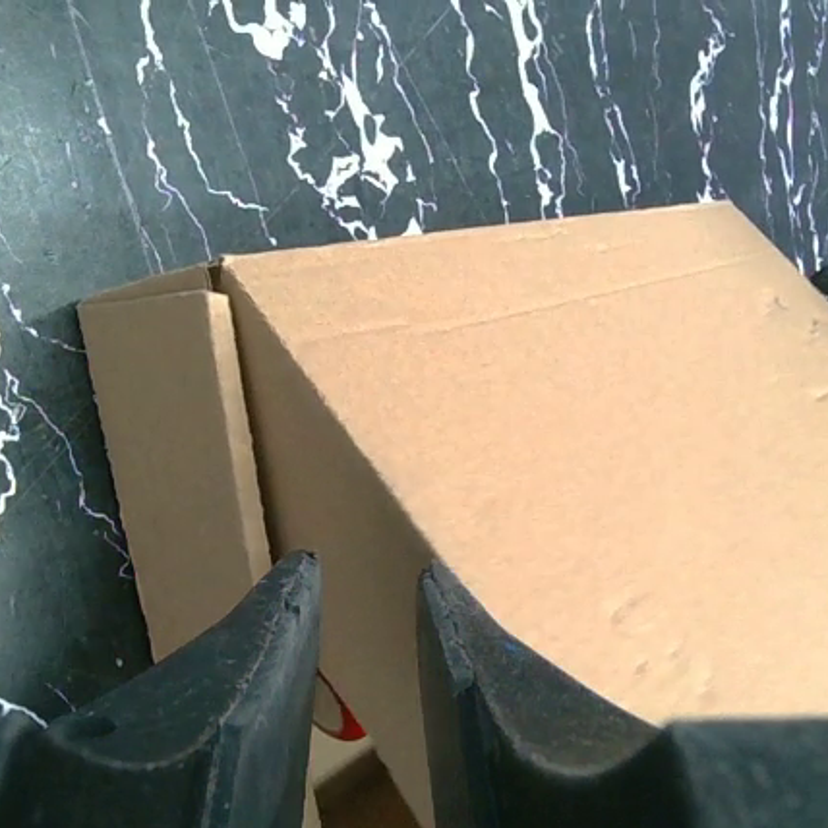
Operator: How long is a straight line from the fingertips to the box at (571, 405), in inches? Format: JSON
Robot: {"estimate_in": 3.1}
